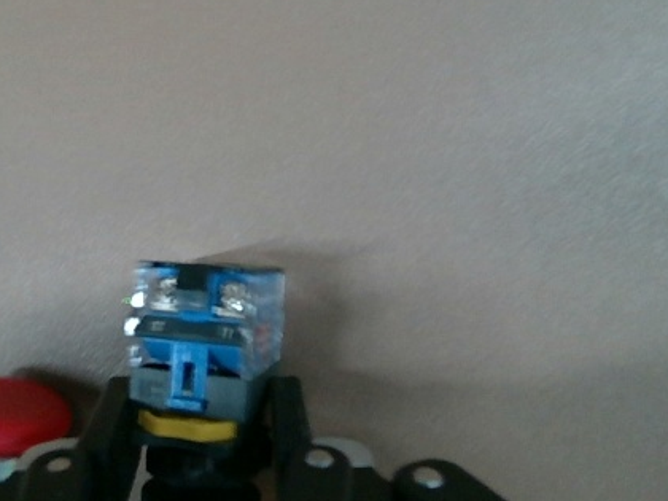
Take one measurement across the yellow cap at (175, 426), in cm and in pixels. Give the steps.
Actual span ~ 2.2 cm
Edges: (139, 422), (235, 435)
Span in the image = sqrt((235 - 139)**2 + (435 - 422)**2) = 97 px
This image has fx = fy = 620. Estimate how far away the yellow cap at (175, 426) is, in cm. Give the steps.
Depth = focal length * actual span / span in the image = 620 * 2.2 / 97 = 14.1 cm
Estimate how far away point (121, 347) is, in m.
0.18
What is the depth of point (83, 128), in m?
0.19
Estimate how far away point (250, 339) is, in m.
0.13
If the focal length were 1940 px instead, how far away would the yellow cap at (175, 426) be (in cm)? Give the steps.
Depth = focal length * actual span / span in the image = 1940 * 2.2 / 97 = 44.0 cm
